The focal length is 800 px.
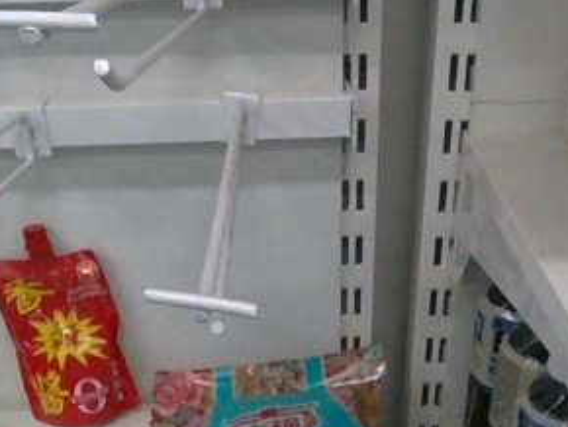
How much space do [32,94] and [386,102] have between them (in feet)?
0.842

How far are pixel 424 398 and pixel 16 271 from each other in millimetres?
370

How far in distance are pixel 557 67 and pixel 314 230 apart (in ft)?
0.720

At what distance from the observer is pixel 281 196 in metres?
0.621

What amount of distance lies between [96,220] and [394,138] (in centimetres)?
23.9

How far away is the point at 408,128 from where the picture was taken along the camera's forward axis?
62.4cm

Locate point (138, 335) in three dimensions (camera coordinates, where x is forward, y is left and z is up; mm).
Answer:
(664, 123, -105)

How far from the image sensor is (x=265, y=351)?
679 mm

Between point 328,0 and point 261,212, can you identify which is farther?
point 261,212

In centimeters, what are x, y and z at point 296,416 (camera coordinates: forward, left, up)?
(60.2, -1.0, -15.9)

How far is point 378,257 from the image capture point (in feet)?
2.186

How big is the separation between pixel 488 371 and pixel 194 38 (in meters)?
0.339

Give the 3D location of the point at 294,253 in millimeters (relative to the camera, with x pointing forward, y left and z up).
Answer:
(645, -9, -34)

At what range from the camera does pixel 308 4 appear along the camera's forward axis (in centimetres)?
56.0

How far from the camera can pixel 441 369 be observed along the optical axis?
0.695 metres

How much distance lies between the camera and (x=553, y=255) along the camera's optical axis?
41.6 cm

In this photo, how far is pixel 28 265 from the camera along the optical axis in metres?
0.620

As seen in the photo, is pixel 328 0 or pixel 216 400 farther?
pixel 216 400

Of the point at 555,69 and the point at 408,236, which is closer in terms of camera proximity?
the point at 555,69

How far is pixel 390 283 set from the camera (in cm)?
67.9

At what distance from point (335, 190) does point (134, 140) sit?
0.526ft
